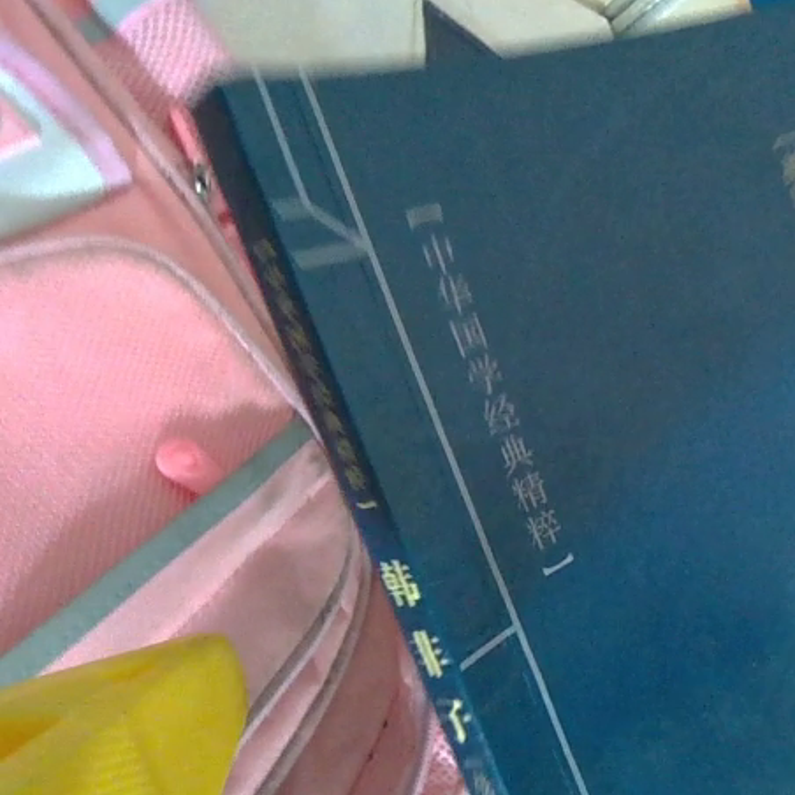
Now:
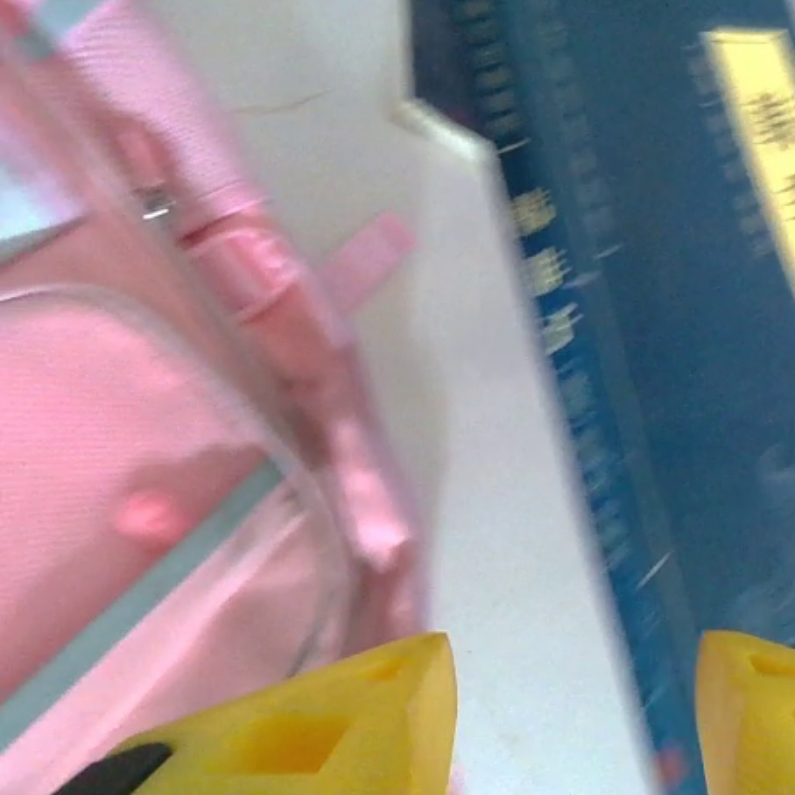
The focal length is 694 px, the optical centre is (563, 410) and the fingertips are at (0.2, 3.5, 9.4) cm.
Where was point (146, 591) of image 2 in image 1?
[179, 533]
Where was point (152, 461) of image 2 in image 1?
[191, 410]
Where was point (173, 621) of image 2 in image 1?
[203, 564]
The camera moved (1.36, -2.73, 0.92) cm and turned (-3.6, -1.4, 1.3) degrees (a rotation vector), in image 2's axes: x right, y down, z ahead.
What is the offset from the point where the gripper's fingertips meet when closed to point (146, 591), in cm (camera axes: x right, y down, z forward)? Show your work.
Match in image 1: (179, 533)
Lens distortion: small
Without the rotation = (179, 533) rotated by (3.6, 1.4, -1.3) degrees = (207, 495)
Shift in y = 495 - 591 = -96 px
Pixels from centre = 495 - 410 = 85 px
Depth = (focal length * move down - pixels from centre * move ahead) / shift = (694 * (-2.73) - 85 * 0.92) / (-96) = (-1894.62 - 78.2) / (-96) = -1972.82 / (-96) = 20.6 cm
Right of the camera ~ -12.6 cm
Down from the camera ~ 5.4 cm
Offset = (right, down, depth) - fingertips = (-12.6, 5.4, 20.6) - (0.2, 3.5, 9.4) = (-12.8, 1.9, 11.2) cm
Between the fingers? no
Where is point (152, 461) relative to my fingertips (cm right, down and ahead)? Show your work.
Match in image 1: (191, 410)
Lens distortion: small
Without the rotation = (191, 410) rotated by (3.6, 1.4, -1.3) degrees = (212, 375)
Shift in y = 375 - 461 = -86 px
Pixels from centre = 375 - 410 = -35 px
Depth = (focal length * move down - pixels from centre * move ahead) / shift = (694 * (-2.73) - (-35) * 0.92) / (-86) = (-1894.62 - (-32.2)) / (-86) = -1862.42 / (-86) = 21.7 cm
Right of the camera ~ -13.1 cm
Down from the camera ~ 1.6 cm
Offset = (right, down, depth) - fingertips = (-13.1, 1.6, 21.7) - (0.2, 3.5, 9.4) = (-13.3, -1.9, 12.3) cm
Between the fingers? no
